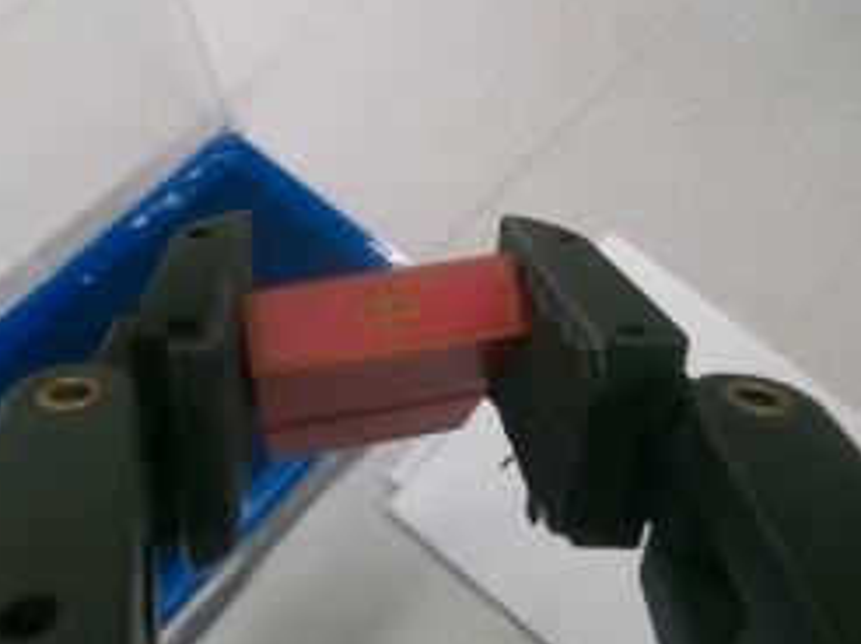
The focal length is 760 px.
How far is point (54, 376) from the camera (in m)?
0.078
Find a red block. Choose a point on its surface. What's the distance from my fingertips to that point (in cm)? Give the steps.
Where the fingertips would meet: at (355, 317), depth ≈ 10.8 cm
Red block: at (379, 348), depth ≈ 9.5 cm
Ahead = object depth − fingertip depth = 9.5 − 10.8 = -1.3 cm
Right of the fingertips ≈ 0.2 cm
Down from the fingertips ≈ 0.4 cm
Total distance = √(ahead² + right² + down²) = √((-1.3)² + 0.2² + 0.4²) = 1.4 cm
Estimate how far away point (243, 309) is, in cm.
9.5
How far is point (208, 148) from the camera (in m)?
0.211
